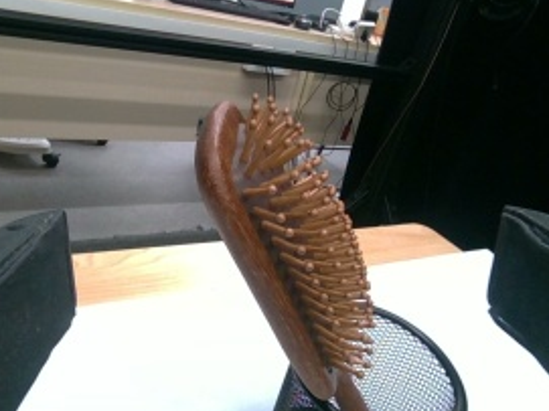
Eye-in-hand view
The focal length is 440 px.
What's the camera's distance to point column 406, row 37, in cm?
Roughly 134.2 cm
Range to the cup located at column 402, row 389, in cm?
Roughly 25.4 cm
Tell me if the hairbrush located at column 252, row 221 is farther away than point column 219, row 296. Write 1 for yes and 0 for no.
0
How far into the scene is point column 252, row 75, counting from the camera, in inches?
Roughly 57.8 in
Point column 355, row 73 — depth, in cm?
Roughly 127.8 cm
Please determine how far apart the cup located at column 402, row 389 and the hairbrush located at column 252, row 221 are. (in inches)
Roughly 6.5 in
